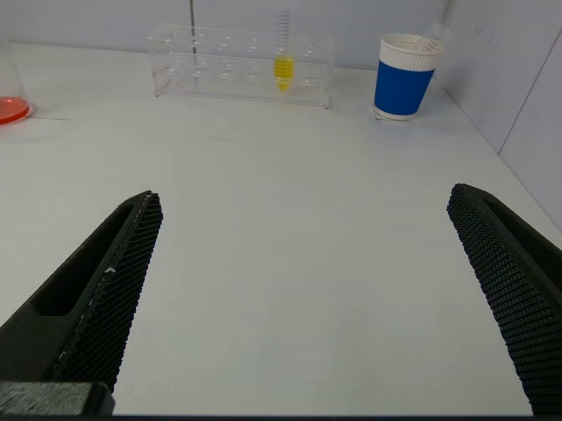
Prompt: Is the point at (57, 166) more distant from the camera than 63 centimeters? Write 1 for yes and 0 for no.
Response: 0

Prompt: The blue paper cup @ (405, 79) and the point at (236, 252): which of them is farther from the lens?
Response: the blue paper cup @ (405, 79)

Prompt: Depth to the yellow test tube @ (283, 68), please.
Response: about 19.5 inches

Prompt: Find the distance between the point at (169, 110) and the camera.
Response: about 18.9 inches

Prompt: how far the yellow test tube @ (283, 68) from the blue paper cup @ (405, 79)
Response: about 6.1 inches

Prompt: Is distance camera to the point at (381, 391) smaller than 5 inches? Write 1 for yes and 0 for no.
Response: 0

